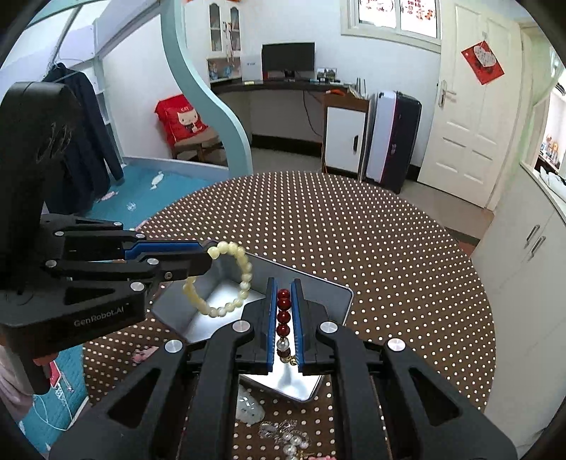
Where along the depth axis is the surface at (385, 259), counting from the camera? (in m)
Answer: ~0.27 metres
what is distance of the surface at (400, 94) to the camera
(in m)
Answer: ~1.21 metres
Estimate the distance from the camera to the surface at (270, 88). (in m)
Answer: ~1.50 metres
What's the camera depth reading for the surface at (160, 82)? (in m)
Answer: ~1.26 metres
Less than 0.6 metres between the lens and the surface at (428, 210)?
Answer: no
What is the distance between the camera and the surface at (294, 410)? (in m)
Answer: ~0.14 metres
Is the separation between the surface at (128, 161) and the camera under 0.5 metres?
Answer: no
